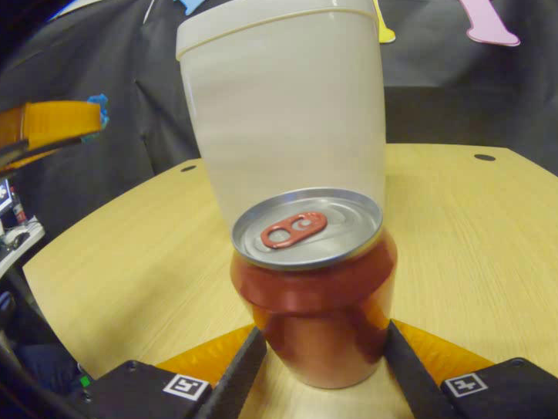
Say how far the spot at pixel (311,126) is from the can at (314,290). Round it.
16 centimetres
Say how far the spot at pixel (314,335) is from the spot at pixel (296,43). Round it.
22 centimetres
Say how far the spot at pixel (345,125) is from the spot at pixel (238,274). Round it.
16 centimetres
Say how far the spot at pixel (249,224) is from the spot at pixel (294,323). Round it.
5 centimetres
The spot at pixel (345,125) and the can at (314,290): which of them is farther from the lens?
The spot at pixel (345,125)
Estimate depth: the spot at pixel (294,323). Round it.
8 centimetres
